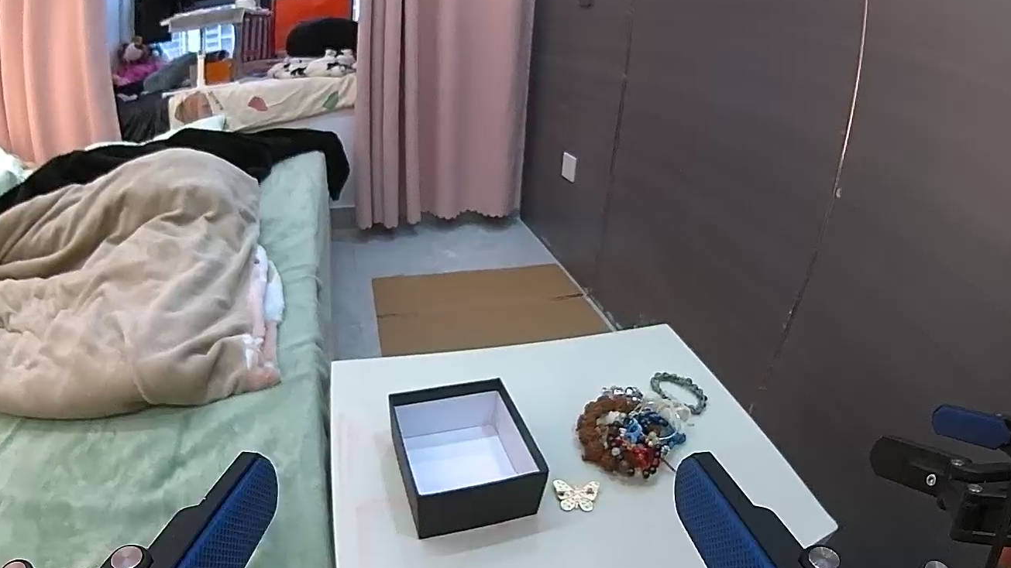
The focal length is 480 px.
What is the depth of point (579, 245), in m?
1.575
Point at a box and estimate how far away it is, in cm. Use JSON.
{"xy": [471, 461], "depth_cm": 41.7}
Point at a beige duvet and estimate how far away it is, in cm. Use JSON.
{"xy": [105, 297], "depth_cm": 49.0}
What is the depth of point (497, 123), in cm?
172.4
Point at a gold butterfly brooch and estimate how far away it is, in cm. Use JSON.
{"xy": [570, 496], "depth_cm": 38.5}
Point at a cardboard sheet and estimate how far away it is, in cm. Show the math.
Position in the image: (454, 311)
Opposite edges: (377, 317), (585, 298)
Span in the image = sqrt((585 - 377)**2 + (317 - 298)**2) = 209 px
True span ~ 66.5 cm
Distance from the camera = focal length * true span / span in the image = 480 * 66.5 / 209 = 152.7 cm
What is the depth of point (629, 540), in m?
0.347
